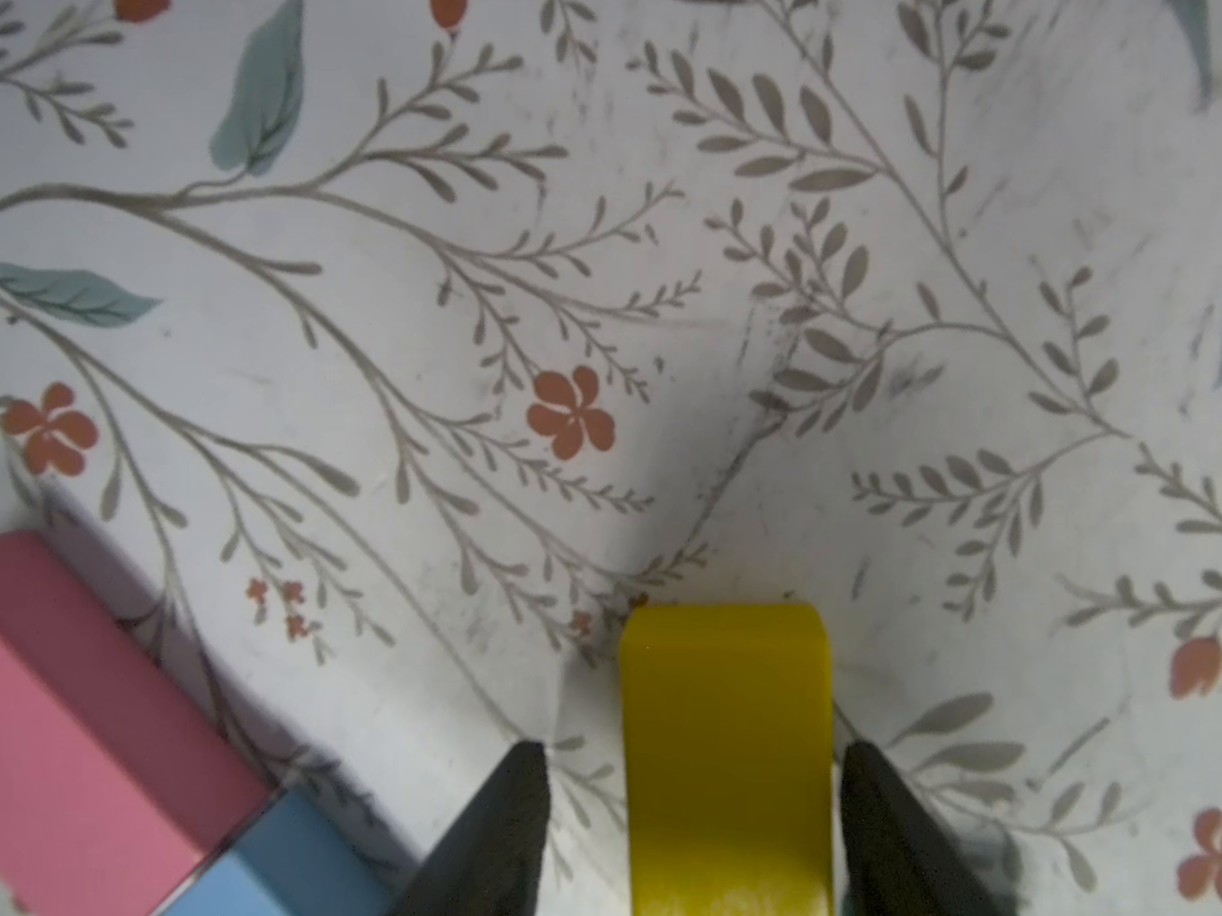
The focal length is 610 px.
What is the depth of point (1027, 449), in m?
0.096
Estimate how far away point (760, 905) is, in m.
0.089
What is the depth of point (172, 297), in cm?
10.1
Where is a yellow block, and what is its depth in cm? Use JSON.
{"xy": [723, 671], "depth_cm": 8.6}
